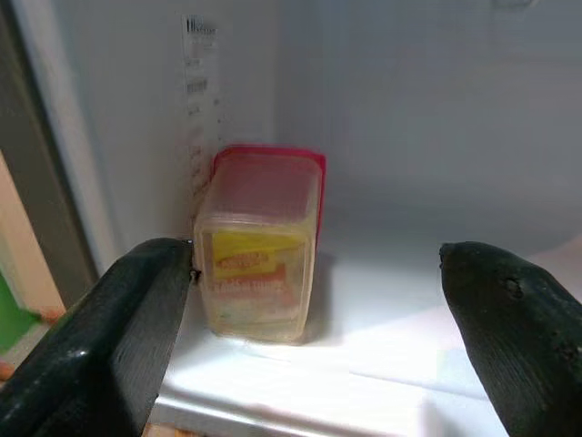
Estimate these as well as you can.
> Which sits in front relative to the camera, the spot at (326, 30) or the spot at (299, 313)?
the spot at (299, 313)
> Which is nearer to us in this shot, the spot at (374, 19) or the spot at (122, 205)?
the spot at (122, 205)
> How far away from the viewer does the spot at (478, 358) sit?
~8.1cm
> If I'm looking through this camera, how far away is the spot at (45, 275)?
~15.4cm
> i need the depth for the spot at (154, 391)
~7.7cm
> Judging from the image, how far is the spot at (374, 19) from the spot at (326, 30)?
~3.6cm
